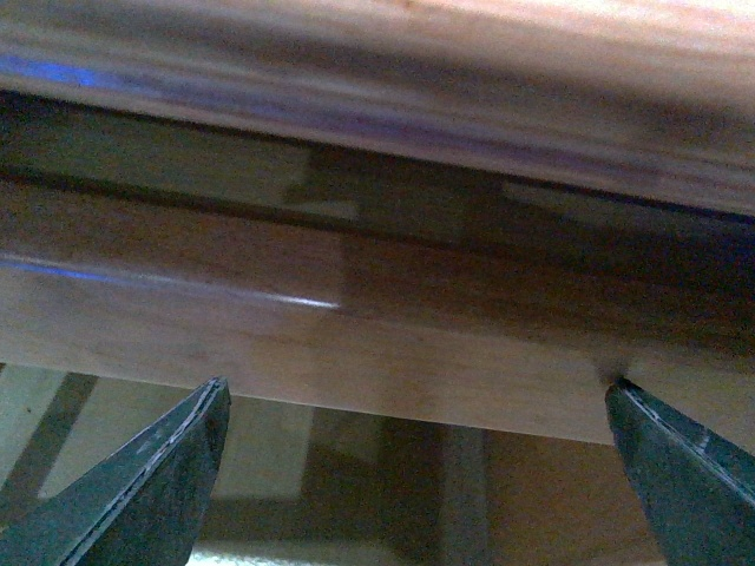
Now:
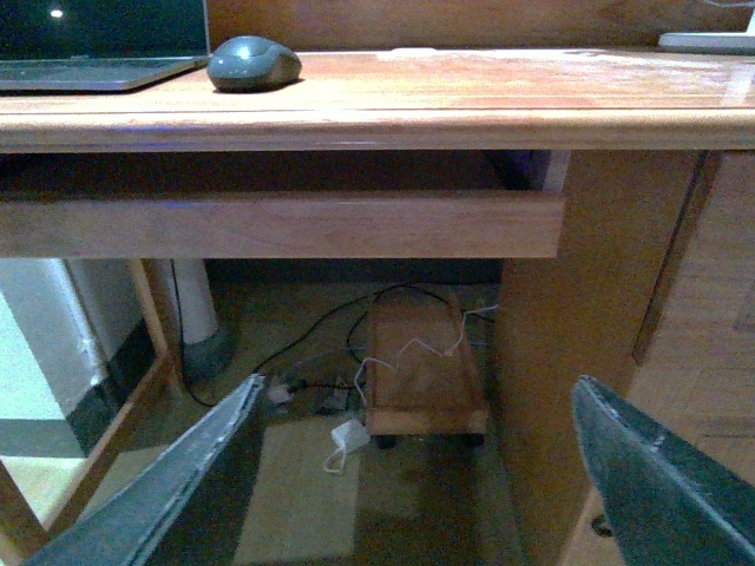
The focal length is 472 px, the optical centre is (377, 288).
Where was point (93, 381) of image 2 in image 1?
out of view
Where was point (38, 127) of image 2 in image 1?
out of view
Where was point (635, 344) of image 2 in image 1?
out of view
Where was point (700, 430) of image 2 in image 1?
out of view
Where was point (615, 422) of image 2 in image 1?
on the gripper
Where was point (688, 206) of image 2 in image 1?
out of view
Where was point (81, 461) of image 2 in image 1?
out of view
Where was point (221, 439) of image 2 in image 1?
on the gripper
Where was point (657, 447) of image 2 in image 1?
on the gripper
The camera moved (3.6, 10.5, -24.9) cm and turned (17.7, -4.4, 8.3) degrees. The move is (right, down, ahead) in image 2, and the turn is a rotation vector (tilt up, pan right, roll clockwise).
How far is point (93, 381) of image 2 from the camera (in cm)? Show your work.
In image 1: out of view, so can't triangulate
Depth ≈ 94.3 cm
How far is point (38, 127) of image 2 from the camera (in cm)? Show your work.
In image 1: out of view, so can't triangulate
Depth ≈ 31.0 cm
